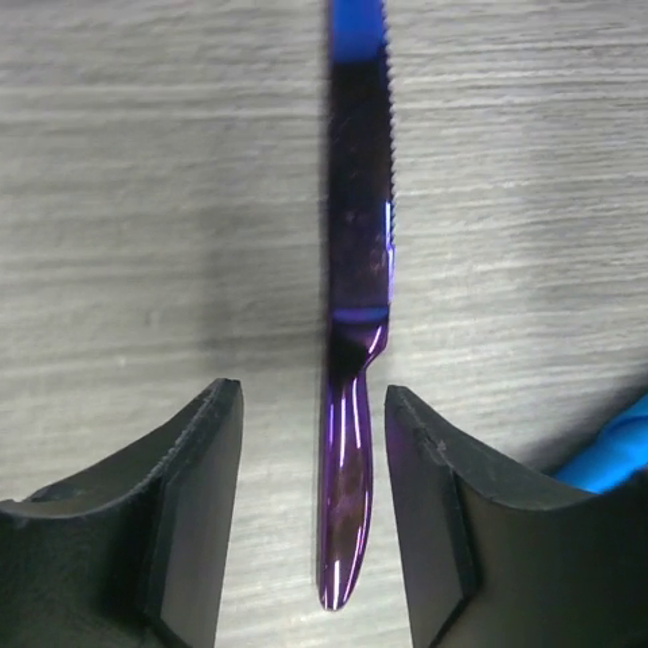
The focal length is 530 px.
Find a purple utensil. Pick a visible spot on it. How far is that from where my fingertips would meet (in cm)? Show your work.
Where the fingertips would meet: at (312, 392), depth ≈ 14.9 cm
Purple utensil: at (359, 215), depth ≈ 15.1 cm
Forward = object depth − fingertip depth = 15.1 − 14.9 = 0.2 cm
Right of the fingertips ≈ 1.4 cm
Down from the fingertips ≈ -5.0 cm
Straight-line distance = √(forward² + right² + down²) = √(0.2² + 1.4² + (-5.0)²) = 5.2 cm
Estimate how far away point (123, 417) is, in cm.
16.0
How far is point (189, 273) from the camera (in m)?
0.149
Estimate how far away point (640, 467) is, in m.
0.182
